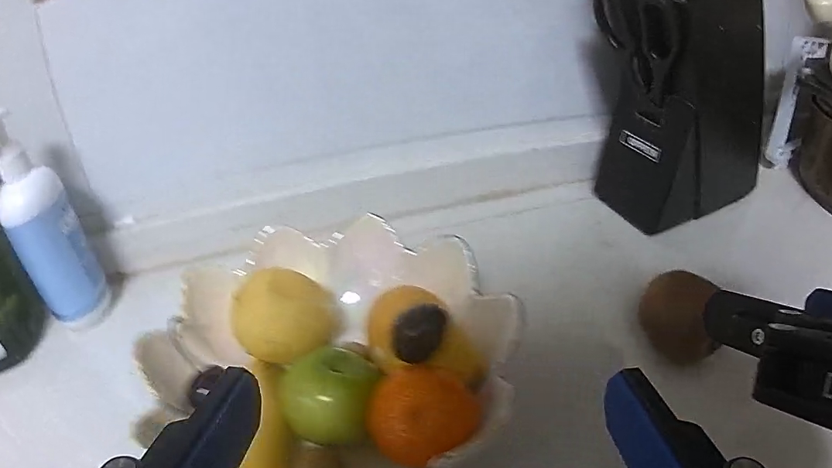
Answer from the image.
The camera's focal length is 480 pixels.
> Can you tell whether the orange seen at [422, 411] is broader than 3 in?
Nope.
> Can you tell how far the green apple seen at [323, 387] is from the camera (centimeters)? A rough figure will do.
21
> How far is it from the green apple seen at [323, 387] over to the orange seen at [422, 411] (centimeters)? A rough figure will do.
5
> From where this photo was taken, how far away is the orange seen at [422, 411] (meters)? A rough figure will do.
0.19
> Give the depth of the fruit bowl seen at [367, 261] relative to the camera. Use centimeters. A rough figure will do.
30
